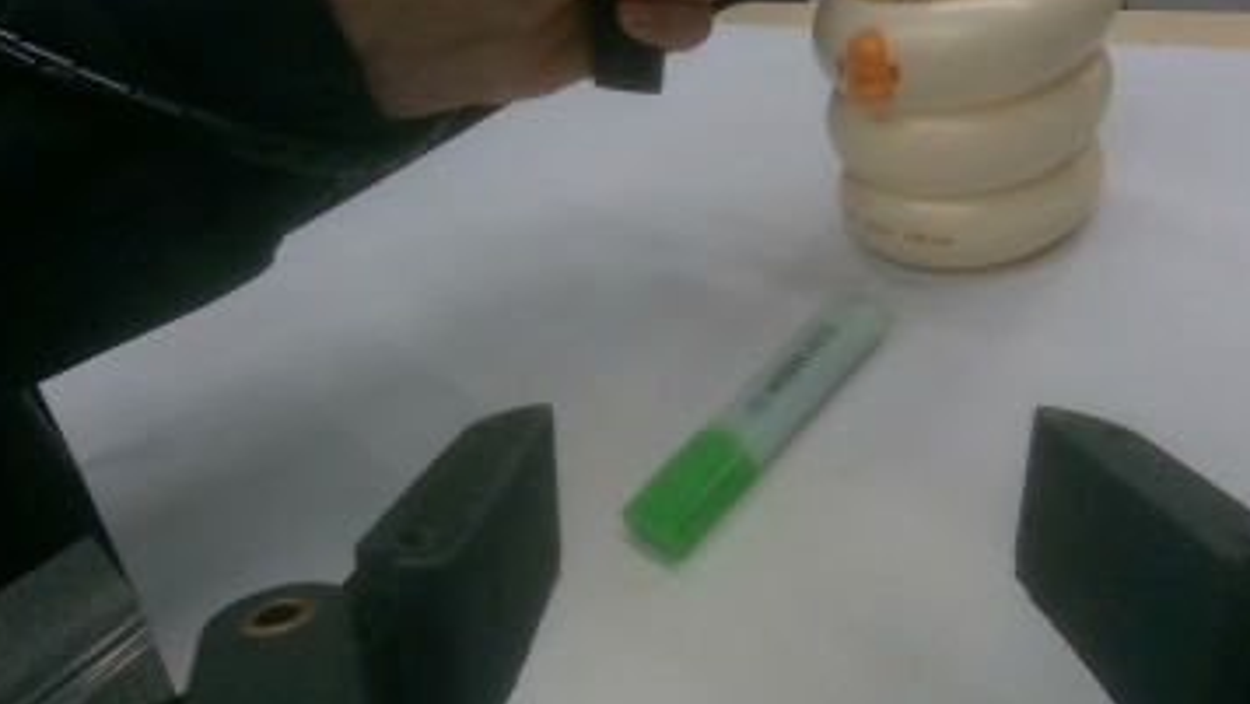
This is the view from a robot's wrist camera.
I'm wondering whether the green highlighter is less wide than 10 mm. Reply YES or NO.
NO.

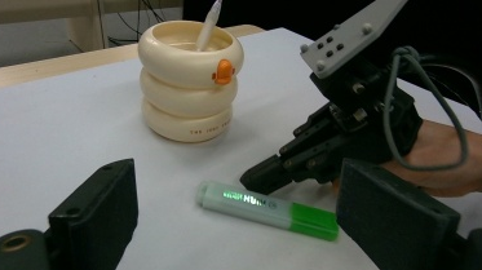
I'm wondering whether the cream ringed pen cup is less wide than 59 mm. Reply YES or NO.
NO.

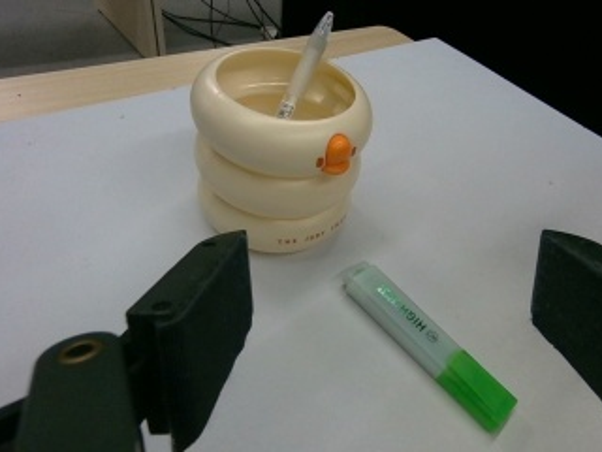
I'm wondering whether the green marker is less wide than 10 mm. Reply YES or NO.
NO.

